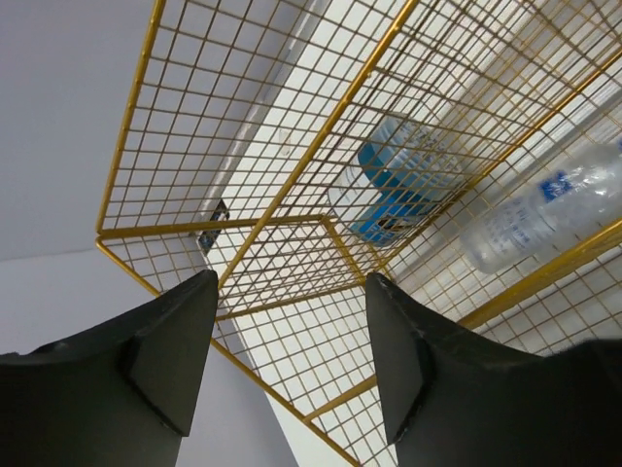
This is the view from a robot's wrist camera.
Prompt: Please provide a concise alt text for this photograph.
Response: A black two-fingered gripper reaches towards a gold wire rack holding a clear plastic bottle and a blue and white container.

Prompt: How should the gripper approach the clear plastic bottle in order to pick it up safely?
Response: It should close gently around the bottle's body, avoiding the surrounding wires and any squeezing that could crush the plastic.

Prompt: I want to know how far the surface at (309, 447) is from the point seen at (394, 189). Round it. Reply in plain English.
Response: My estimate is 38 cm.

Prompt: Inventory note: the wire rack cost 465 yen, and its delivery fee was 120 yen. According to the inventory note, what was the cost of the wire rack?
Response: 465 yen

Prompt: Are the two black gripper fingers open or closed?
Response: Open

